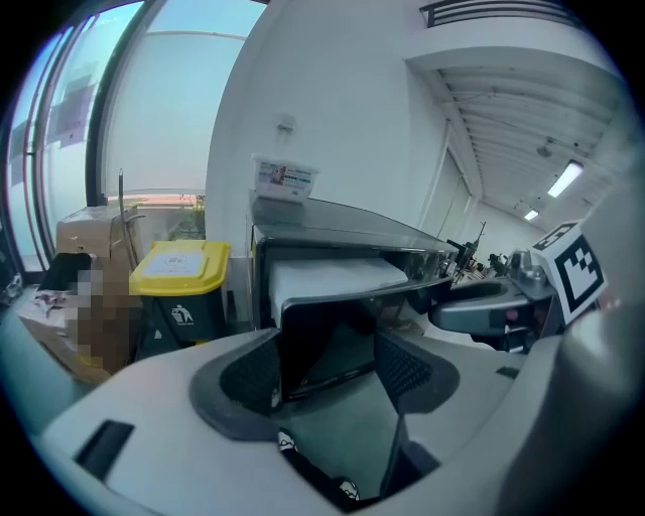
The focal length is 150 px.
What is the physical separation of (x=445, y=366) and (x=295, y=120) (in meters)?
1.05

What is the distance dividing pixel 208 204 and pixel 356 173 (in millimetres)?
994

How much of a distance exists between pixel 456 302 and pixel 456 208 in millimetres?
4435

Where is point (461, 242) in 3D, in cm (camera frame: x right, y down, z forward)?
(465.8, -46.5, 411.9)

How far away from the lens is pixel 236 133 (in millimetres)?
571

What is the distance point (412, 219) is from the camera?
1.76m

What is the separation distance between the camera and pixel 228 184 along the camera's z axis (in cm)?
67.0

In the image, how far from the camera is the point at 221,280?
491 mm

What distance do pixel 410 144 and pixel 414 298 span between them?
1.73 meters

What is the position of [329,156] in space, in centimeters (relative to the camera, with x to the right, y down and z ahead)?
(3.2, -64.8, 88.3)

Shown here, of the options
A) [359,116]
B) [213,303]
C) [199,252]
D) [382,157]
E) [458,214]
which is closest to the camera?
[213,303]

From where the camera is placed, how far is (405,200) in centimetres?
150.3

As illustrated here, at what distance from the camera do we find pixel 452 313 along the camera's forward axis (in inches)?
4.62

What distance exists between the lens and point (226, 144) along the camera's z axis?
56.8 centimetres

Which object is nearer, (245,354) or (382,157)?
(245,354)

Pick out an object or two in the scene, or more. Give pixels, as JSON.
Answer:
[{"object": "panel", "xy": [332, 339]}]

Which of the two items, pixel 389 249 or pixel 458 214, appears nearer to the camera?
pixel 389 249

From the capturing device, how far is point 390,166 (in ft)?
3.86
